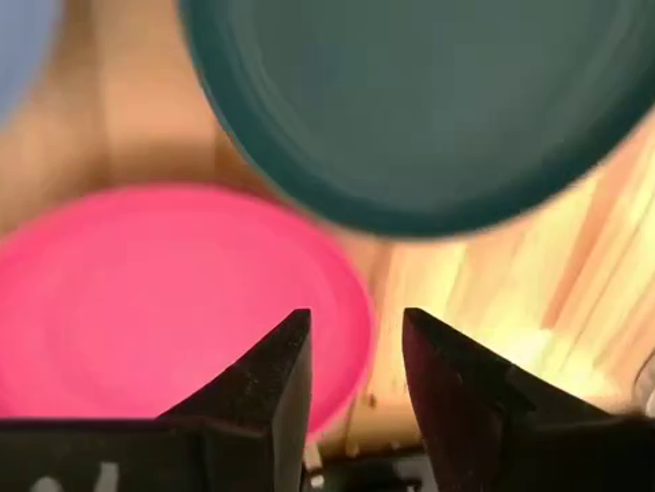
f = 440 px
point (x=171, y=96) depth from viewpoint ... 171 millimeters.
3D dist point (x=550, y=398) to point (x=483, y=40) ... 163 millimeters.
range point (x=397, y=308) to point (x=171, y=96) ... 164 millimeters.
depth of point (x=12, y=81) ... 143 millimeters.
